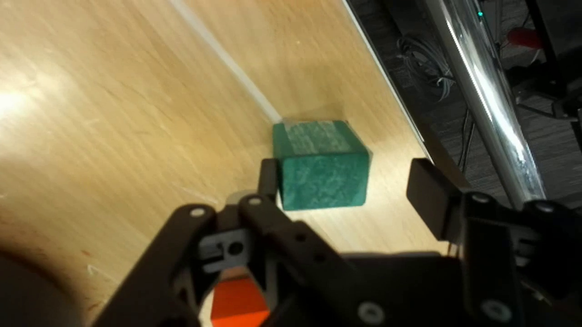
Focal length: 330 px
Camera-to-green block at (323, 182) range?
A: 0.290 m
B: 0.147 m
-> B
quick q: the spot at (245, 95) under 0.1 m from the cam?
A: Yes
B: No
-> B
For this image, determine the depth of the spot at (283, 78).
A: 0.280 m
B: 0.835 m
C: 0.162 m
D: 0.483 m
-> C
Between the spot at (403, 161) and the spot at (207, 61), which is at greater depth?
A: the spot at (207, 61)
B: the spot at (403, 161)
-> B
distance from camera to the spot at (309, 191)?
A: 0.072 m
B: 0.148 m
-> B
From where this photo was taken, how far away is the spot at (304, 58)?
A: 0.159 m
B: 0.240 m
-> A
